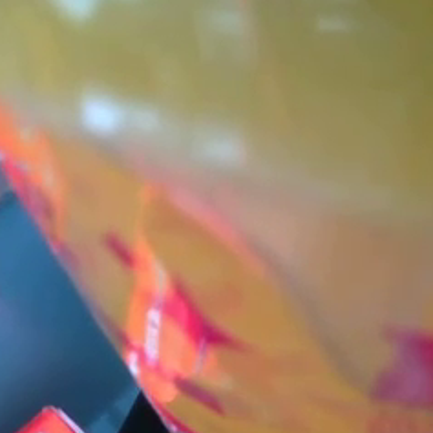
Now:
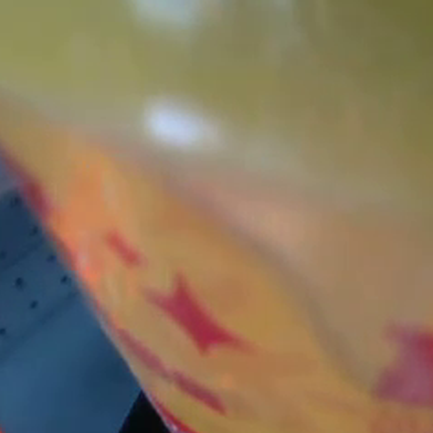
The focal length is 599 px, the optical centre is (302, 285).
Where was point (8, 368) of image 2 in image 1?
[3, 223]
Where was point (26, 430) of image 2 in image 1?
[15, 282]
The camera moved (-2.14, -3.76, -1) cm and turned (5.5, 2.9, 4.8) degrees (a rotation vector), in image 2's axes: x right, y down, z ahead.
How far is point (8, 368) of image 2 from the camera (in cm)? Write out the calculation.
Same point in image 1: (3, 223)
Lens distortion: small
With the camera's turn undone = (3, 223) rotated by (-5.5, -2.9, -4.8) degrees = (-37, 307)
Disparity in y = 307 − 368 = -61 px
Pixels from centre = 307 − 285 = 22 px
Depth = (focal length × move down − pixels from centre × move ahead) / disparity = (599 × (-3.76) − 22 × (-1)) / (-61) = (-2252.24 − (-22)) / (-61) = -2230.24 / (-61) = 36.6 cm
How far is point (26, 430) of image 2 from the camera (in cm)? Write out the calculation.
Same point in image 1: (15, 282)
Lens distortion: small
With the camera's turn undone = (15, 282) rotated by (-5.5, -2.9, -4.8) degrees = (-22, 366)
Disparity in y = 366 − 430 = -64 px
Pixels from centre = 366 − 285 = 81 px
Depth = (focal length × move down − pixels from centre × move ahead) / disparity = (599 × (-3.76) − 81 × (-1)) / (-64) = (-2252.24 − (-81)) / (-64) = -2171.24 / (-64) = 33.9 cm
